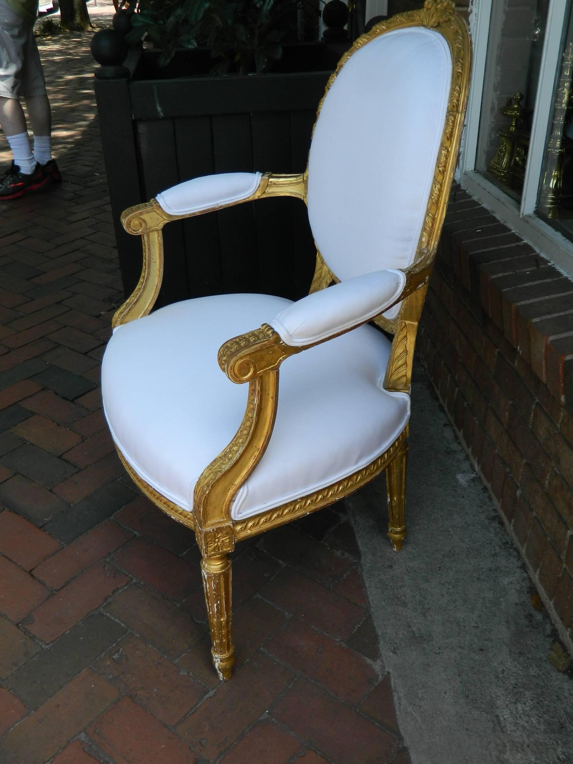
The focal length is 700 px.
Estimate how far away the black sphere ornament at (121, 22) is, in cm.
255.7
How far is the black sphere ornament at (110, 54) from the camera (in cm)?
214.3
